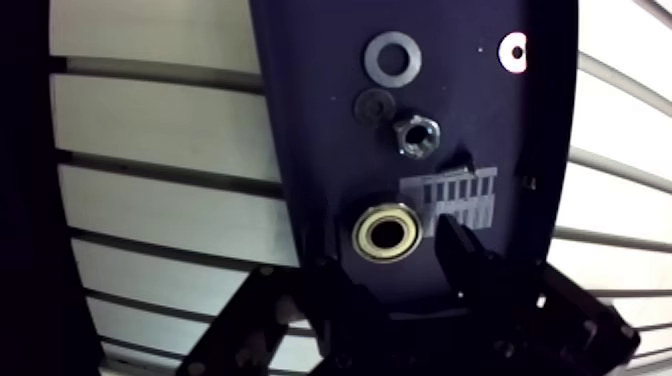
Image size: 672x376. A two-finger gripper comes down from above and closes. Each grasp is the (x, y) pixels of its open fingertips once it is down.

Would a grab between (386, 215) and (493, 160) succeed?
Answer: No

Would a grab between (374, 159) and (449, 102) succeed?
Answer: Yes

